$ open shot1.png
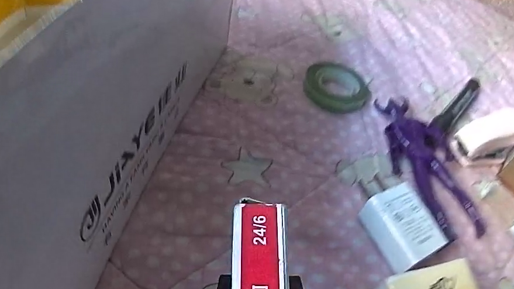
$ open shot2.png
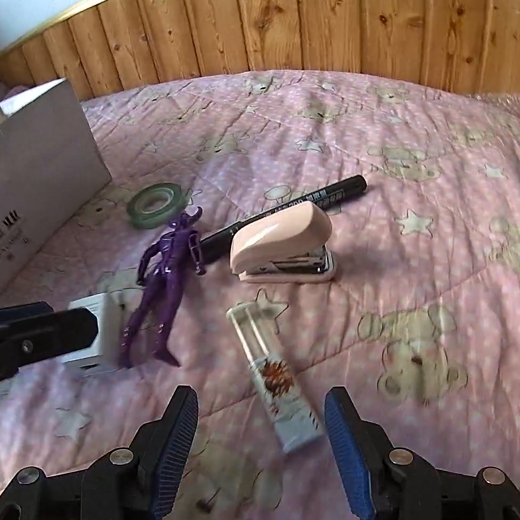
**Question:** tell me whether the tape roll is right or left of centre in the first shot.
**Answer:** Right

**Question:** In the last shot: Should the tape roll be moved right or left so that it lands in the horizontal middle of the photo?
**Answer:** Right

